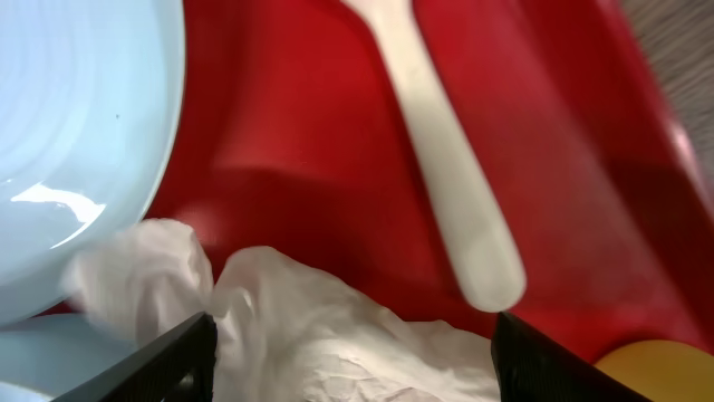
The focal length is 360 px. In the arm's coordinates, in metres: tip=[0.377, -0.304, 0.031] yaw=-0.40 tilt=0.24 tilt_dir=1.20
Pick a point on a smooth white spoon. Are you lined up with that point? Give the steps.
Smooth white spoon: at (482, 250)
Where the gripper would land: (355, 278)
Offset right in the picture: about 0.041 m
Offset up in the picture: about 0.013 m
Picture right, in the arm's axes = (cos(yaw), sin(yaw)) = (cos(-0.40), sin(-0.40)) = (0.921, -0.389)
Picture up, in the arm's axes = (-sin(yaw), cos(yaw)) = (0.389, 0.921)
Move = offset right * picture right + offset up * picture up = 0.041 * (0.921, -0.389) + 0.013 * (0.389, 0.921) = (0.043, -0.004) m
Target = tip + move = (0.377, -0.304) + (0.043, -0.004) = (0.420, -0.308) m
Distance to move = sqrt(0.043^2 + (-0.004)^2) = 0.043 m
Lined up (within 0.02 m)? 0.043 >= 0.02, so no
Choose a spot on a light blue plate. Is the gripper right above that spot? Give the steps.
Light blue plate: at (93, 51)
Where the gripper would land: (355, 278)
Offset right in the picture: about -0.079 m
Offset up in the picture: about 0.074 m
Picture right, in the arm's axes = (cos(yaw), sin(yaw)) = (cos(-0.40), sin(-0.40)) = (0.921, -0.389)
Picture up, in the arm's axes = (-sin(yaw), cos(yaw)) = (0.389, 0.921)
Move = offset right * picture right + offset up * picture up = -0.079 * (0.921, -0.389) + 0.074 * (0.389, 0.921) = (-0.044, 0.099) m
Target = tip + move = (0.377, -0.304) + (-0.044, 0.099) = (0.333, -0.205) m
Distance to move = sqrt((-0.044)^2 + 0.099^2) = 0.108 m
Lined up (within 0.02 m)? 0.108 >= 0.02, so no
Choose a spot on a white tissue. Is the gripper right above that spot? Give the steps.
White tissue: at (316, 345)
Where the gripper would land: (355, 278)
Offset right in the picture: about -0.012 m
Offset up in the picture: about -0.017 m
Picture right, in the arm's axes = (cos(yaw), sin(yaw)) = (cos(-0.40), sin(-0.40)) = (0.921, -0.389)
Picture up, in the arm's axes = (-sin(yaw), cos(yaw)) = (0.389, 0.921)
Move = offset right * picture right + offset up * picture up = -0.012 * (0.921, -0.389) + (-0.017) * (0.389, 0.921) = (-0.018, -0.011) m
Target = tip + move = (0.377, -0.304) + (-0.018, -0.011) = (0.359, -0.315) m
Distance to move = sqrt((-0.018)^2 + (-0.011)^2) = 0.021 m
Lined up (within 0.02 m)? 0.021 >= 0.02, so no
